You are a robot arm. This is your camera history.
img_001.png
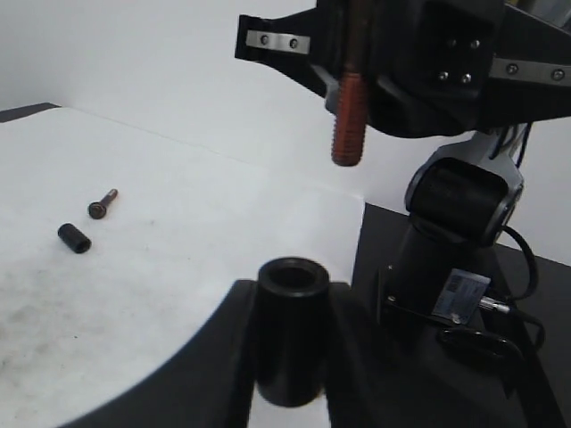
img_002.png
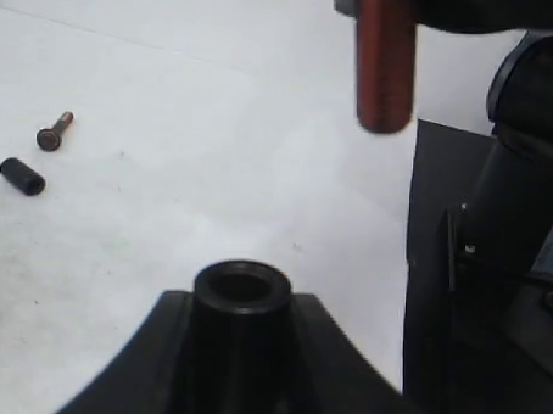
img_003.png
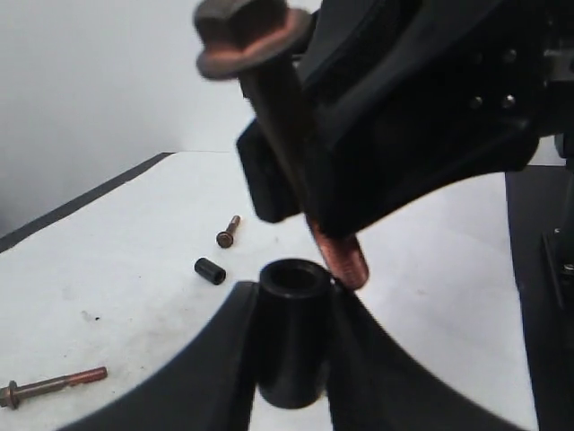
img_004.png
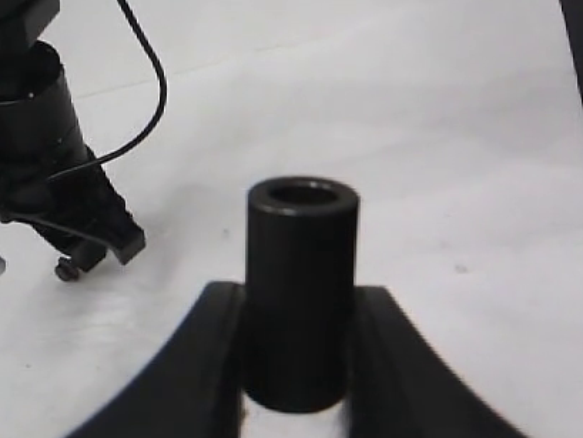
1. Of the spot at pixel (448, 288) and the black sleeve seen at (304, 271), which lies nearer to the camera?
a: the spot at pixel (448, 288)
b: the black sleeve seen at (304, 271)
b: the black sleeve seen at (304, 271)
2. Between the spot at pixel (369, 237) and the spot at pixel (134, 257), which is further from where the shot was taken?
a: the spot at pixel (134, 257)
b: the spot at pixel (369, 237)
a: the spot at pixel (134, 257)
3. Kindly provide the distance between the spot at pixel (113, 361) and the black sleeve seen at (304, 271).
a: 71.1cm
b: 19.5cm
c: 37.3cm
c: 37.3cm
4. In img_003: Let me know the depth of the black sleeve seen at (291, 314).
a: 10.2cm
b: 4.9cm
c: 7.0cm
a: 10.2cm
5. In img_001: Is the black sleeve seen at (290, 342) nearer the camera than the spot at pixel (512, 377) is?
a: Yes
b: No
a: Yes
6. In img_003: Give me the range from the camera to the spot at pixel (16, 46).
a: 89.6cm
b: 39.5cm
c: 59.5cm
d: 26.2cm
a: 89.6cm
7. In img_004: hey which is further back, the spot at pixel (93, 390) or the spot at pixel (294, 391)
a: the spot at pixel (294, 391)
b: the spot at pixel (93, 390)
b: the spot at pixel (93, 390)
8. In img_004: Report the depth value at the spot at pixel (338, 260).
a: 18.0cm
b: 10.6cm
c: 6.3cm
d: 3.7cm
b: 10.6cm
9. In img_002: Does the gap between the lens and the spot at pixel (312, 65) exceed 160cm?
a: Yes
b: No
b: No
